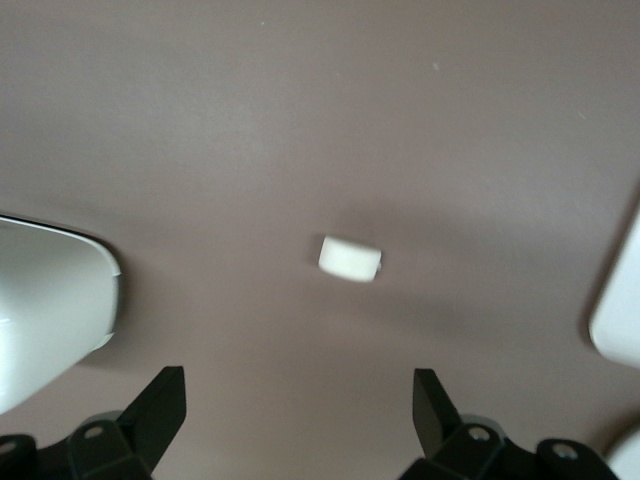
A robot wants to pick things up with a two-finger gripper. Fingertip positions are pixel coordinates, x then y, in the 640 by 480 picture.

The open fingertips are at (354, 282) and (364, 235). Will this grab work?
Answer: Yes

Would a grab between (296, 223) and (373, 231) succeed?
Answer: No

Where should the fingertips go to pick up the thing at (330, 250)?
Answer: [[343, 279], [355, 233]]

